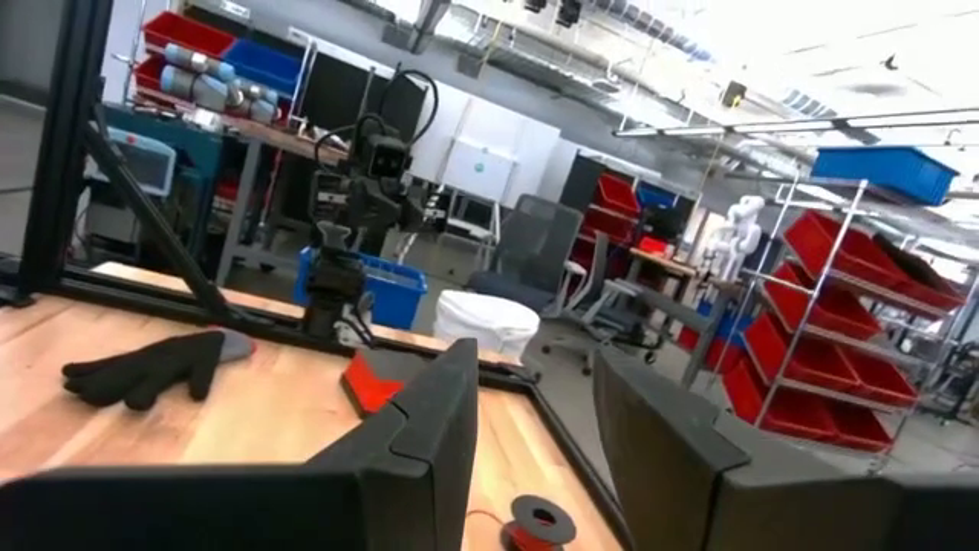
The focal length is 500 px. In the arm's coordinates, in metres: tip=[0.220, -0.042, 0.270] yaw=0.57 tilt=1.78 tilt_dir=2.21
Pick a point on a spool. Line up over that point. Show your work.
Spool: at (528, 527)
Where the gripper would land: below the image
Error right in the image ≈ 0.099 m
Error up in the image ≈ 0.316 m
Image right, in the arm's axes = (cos(yaw), sin(yaw)) = (cos(0.57), sin(0.57)) = (0.842, 0.540)
Image up, in the arm's axes = (-sin(yaw), cos(yaw)) = (-0.540, 0.842)
Move = error right × image right + error up × image up = 0.099 × (0.842, 0.540) + 0.316 × (-0.540, 0.842) = (-0.087, 0.320) m
New position = tip + move = (0.220, -0.042) + (-0.087, 0.320) = (0.133, 0.278) m
Distance to move = √((-0.087)² + 0.320²) = 0.332 m
Lined up already (within 0.02 m)? 0.332 ≥ 0.02, so no
